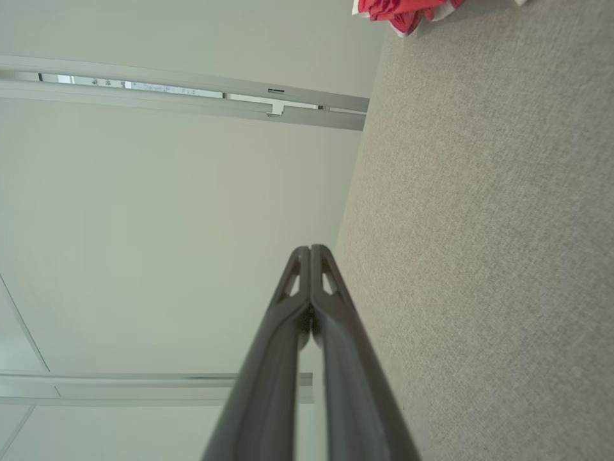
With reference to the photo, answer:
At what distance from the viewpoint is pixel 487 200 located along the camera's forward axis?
18.8cm

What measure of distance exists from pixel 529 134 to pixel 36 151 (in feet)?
2.945

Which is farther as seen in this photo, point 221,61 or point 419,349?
point 221,61

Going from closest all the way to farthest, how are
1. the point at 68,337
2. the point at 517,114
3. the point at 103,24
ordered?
1. the point at 517,114
2. the point at 103,24
3. the point at 68,337

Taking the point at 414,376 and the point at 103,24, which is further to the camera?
the point at 103,24

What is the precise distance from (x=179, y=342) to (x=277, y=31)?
38.39 inches

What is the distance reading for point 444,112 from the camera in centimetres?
23.2

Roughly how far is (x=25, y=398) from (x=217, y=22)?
56.57 inches

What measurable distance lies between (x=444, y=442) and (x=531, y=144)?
8.04 inches

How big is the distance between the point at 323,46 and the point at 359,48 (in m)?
0.077

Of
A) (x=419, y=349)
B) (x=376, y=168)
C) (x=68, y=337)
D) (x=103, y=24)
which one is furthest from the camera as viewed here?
(x=68, y=337)

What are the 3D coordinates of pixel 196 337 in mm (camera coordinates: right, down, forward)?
(-376, 366, 1068)

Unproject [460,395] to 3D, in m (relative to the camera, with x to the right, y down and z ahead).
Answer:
(0.101, 0.108, 0.207)

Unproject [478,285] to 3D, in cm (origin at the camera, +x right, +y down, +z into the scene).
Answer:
(10.4, 3.3, 19.3)

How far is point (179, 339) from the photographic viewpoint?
3.477 feet

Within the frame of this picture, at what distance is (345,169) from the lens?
810 millimetres

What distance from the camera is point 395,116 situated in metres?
0.313

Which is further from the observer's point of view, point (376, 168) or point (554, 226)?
point (376, 168)

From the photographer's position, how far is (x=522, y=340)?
16.5 cm

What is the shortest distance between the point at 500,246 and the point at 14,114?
897 mm

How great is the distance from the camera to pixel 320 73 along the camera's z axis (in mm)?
686

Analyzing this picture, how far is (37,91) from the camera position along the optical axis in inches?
24.04

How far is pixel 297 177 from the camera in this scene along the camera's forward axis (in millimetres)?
808
